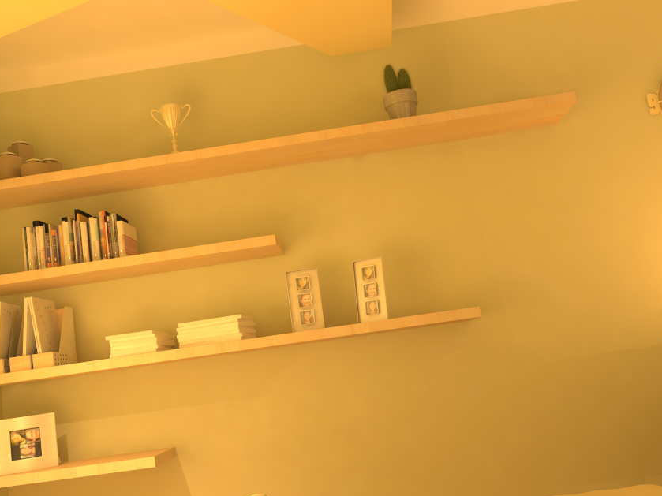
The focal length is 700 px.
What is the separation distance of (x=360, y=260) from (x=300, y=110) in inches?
31.0

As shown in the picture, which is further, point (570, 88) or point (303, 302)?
point (570, 88)

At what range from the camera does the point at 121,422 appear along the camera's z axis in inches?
119

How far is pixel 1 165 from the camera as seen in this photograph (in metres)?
2.96

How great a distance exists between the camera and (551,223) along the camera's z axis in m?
3.07

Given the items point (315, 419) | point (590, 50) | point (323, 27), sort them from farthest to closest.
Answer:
point (590, 50) → point (315, 419) → point (323, 27)

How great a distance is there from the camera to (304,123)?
10.5 ft

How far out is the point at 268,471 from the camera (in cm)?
296

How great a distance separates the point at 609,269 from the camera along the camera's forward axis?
3.02 metres

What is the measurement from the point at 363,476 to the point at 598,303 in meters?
1.24

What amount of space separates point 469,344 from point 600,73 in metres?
1.35

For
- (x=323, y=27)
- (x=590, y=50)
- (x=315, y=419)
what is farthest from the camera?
(x=590, y=50)

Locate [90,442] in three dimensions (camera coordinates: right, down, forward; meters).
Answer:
(-1.05, 0.85, 3.01)

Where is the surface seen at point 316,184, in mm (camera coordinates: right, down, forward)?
(-68, -283, 3143)

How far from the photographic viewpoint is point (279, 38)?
3.26m

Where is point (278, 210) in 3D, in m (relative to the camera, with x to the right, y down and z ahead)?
(-0.24, -0.17, 3.13)

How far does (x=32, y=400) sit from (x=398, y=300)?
65.8 inches

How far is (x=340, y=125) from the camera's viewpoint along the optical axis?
3.18 m

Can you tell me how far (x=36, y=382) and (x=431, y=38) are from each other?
2.35 meters

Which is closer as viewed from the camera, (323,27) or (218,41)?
(323,27)

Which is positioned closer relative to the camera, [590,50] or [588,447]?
[588,447]

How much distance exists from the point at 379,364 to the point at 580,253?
38.9 inches

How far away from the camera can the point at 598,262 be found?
3031 millimetres
